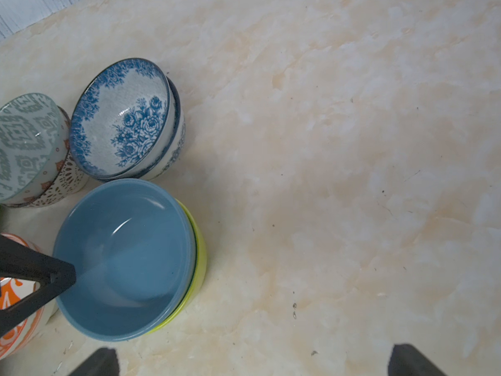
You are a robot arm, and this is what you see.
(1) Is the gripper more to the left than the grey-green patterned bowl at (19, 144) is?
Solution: No.
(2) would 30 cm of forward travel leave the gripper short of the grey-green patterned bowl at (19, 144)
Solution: No.
